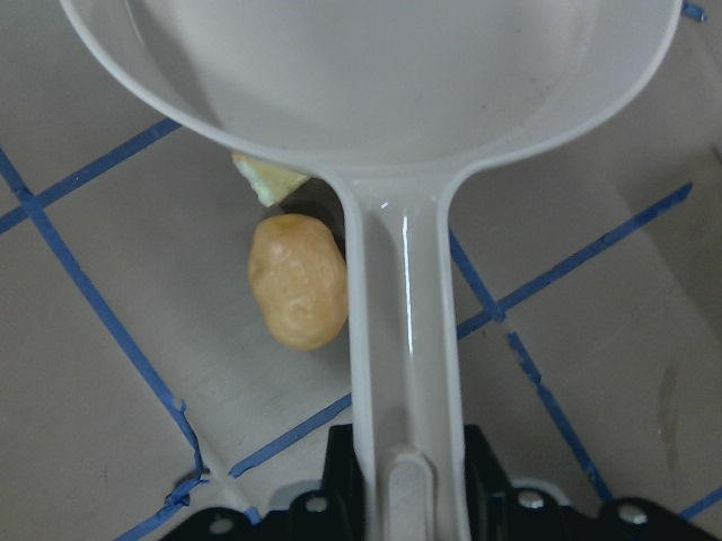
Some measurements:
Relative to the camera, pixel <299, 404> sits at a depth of 39 centimetres.
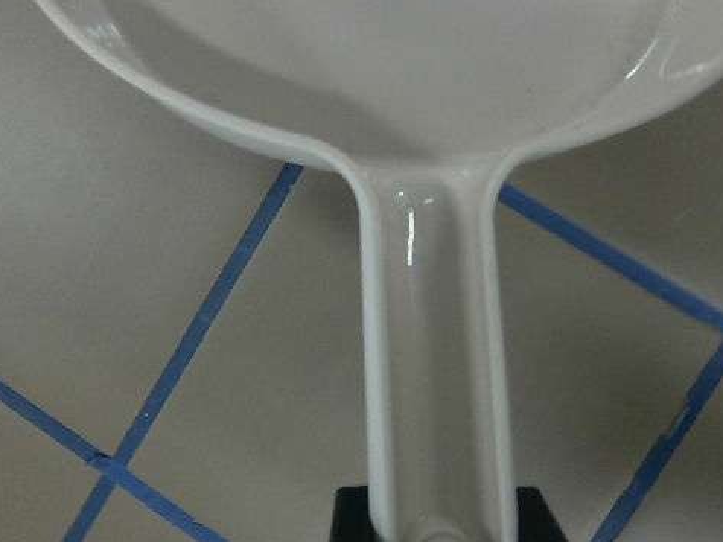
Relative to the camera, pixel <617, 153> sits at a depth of 35 centimetres.
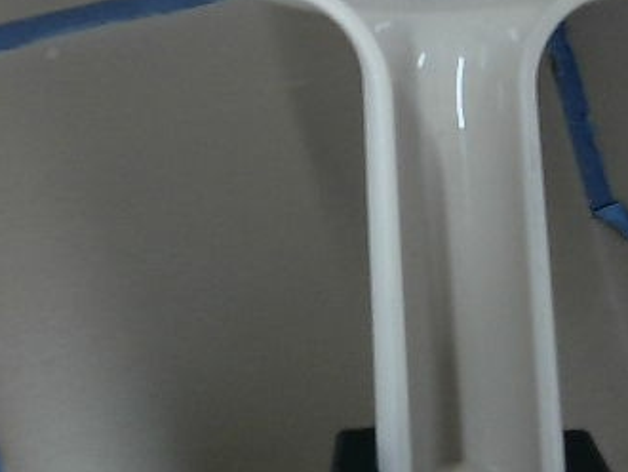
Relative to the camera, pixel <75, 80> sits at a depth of 33 centimetres.
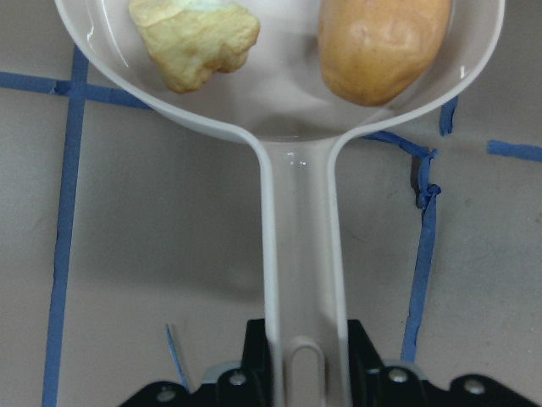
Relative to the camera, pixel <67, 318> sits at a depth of 26 centimetres.
